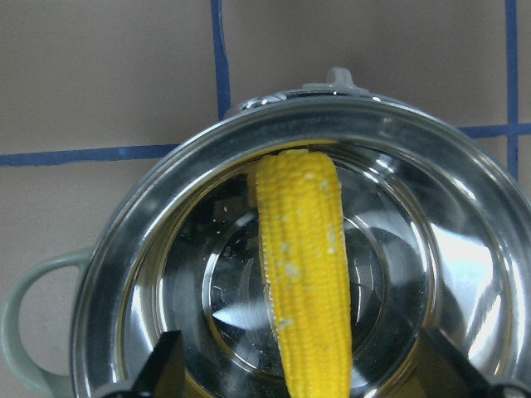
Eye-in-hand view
[request] Is the gripper going to be short of the corn even after moving 4 cm in the direction it points? Write 1 for yes and 0 for no.
[reply] 1
[request] is the pot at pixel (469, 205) left of the jaws
Write 1 for yes and 0 for no.
[reply] 0
[request] If the hand keeps moving straight where it points, how far until the fingertips are level with the pot, in cm?
[reply] 6.2 cm
[request] Say the move that gets the fingers lined up with the corn. Answer in cm.
[reply] 0.9 cm right; 1.1 cm up
